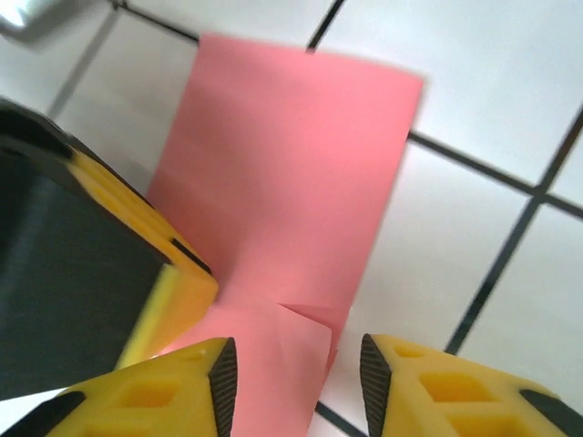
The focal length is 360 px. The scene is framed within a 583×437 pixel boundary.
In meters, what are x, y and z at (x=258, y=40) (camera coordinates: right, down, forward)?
(-0.014, -0.078, 0.153)

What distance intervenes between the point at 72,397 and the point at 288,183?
0.097 metres

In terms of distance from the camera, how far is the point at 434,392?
7.1 cm

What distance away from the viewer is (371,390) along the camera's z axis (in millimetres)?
85

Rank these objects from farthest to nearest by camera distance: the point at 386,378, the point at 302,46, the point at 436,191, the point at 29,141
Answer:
1. the point at 302,46
2. the point at 436,191
3. the point at 29,141
4. the point at 386,378

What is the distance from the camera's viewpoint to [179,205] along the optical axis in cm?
14.8

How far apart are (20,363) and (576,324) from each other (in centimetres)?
15.4

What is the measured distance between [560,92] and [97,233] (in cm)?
15.1

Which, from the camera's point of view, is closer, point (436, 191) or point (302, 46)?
point (436, 191)

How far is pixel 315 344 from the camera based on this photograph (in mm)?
128

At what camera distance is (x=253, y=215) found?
0.461ft

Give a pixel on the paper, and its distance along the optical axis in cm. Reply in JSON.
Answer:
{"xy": [291, 173], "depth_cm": 14.0}

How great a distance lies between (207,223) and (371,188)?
6.5 cm

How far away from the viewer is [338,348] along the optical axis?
126 millimetres

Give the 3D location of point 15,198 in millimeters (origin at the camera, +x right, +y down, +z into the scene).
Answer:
(-58, -5, 74)

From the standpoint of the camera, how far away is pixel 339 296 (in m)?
0.128

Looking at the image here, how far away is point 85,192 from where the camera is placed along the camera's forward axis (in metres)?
0.083

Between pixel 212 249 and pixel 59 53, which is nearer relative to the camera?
pixel 212 249
